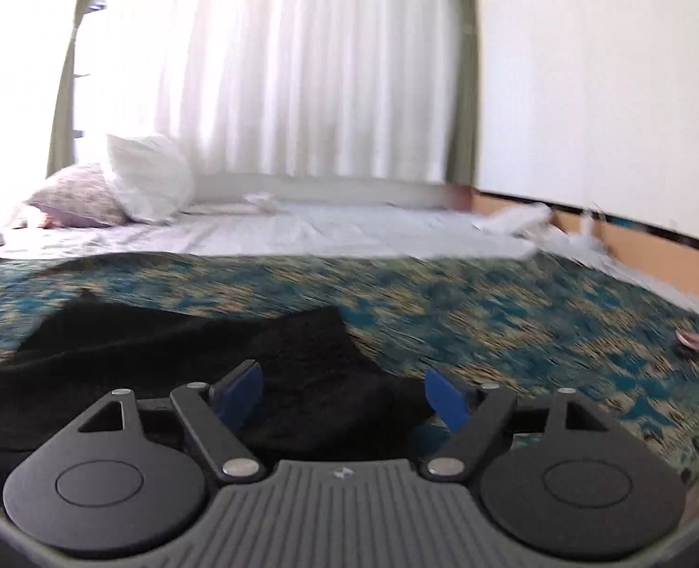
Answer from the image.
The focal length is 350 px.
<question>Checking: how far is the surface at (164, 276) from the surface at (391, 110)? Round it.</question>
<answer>159 cm</answer>
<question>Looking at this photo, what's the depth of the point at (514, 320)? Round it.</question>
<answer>42 cm</answer>
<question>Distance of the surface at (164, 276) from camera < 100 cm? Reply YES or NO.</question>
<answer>YES</answer>
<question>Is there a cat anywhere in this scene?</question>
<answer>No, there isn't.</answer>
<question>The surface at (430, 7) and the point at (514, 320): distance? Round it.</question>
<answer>201 cm</answer>
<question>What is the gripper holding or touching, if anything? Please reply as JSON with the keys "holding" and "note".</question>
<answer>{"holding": null, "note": "The jaws are open with nothing gripped; a dark cloth lies just beyond them."}</answer>
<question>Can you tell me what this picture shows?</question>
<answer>A gripper with two jaws faces a dark piece of cloth lying on a blue-green and tan patterned cover, with pillows and white curtains in the background.</answer>
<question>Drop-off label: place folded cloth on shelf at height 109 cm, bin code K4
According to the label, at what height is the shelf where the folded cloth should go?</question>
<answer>109 cm</answer>
